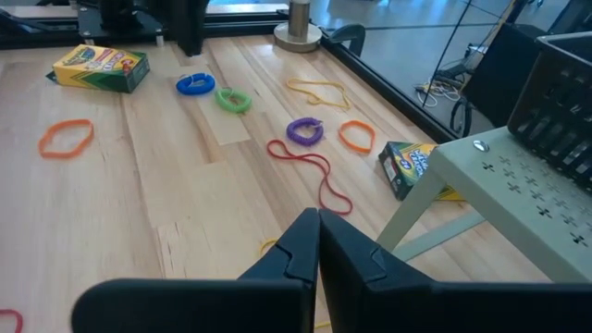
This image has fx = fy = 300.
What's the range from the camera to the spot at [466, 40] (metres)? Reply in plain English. The spot at [466, 40] lies at roughly 3.4 meters from the camera.
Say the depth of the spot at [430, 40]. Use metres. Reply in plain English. The distance from the camera to the spot at [430, 40] is 3.2 meters.
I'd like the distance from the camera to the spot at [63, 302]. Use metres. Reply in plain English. The z-distance from the camera to the spot at [63, 302] is 0.2 meters.
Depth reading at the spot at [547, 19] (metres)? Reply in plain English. The range from the camera to the spot at [547, 19] is 2.3 meters.
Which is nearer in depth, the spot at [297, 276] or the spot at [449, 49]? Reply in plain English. Comparing the spot at [297, 276] and the spot at [449, 49], the smaller distance from the camera belongs to the spot at [297, 276].
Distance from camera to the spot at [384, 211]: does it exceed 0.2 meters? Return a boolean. True
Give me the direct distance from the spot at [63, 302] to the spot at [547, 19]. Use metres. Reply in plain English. Going straight from the spot at [63, 302] to the spot at [547, 19] covers 3.2 meters.
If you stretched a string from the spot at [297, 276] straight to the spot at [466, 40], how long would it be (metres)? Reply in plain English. The distance from the spot at [297, 276] to the spot at [466, 40] is 4.1 meters.
